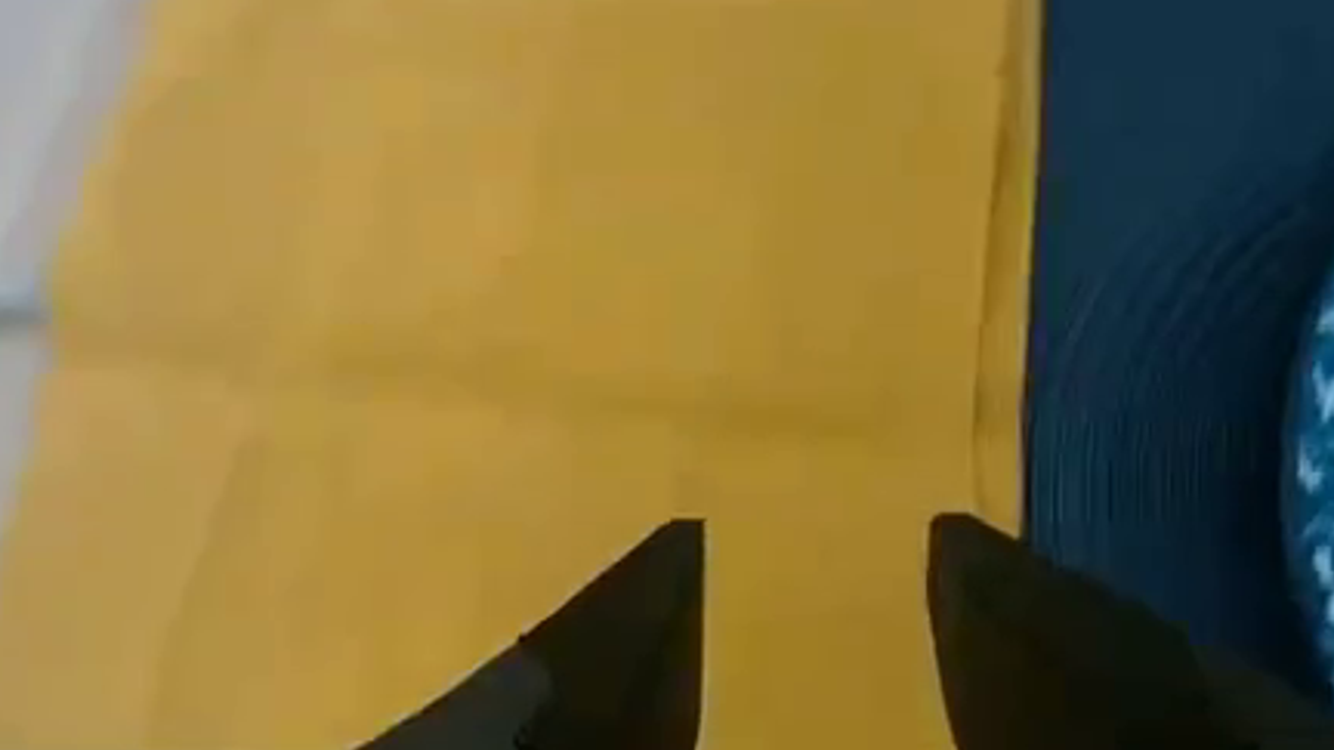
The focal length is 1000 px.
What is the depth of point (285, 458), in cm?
23.2
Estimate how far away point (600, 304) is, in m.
0.231
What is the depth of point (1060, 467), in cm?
20.8
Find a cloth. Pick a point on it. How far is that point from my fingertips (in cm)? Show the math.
Where the fingertips would meet: at (820, 570), depth ≈ 11.0 cm
Cloth: at (538, 276), depth ≈ 23.5 cm
Forward = object depth − fingertip depth = 23.5 − 11.0 = 12.5 cm
Right of the fingertips ≈ -5.4 cm
Down from the fingertips ≈ -4.7 cm
Distance = √(forward² + right² + down²) = √(12.5² + (-5.4)² + (-4.7)²) = 14.4 cm
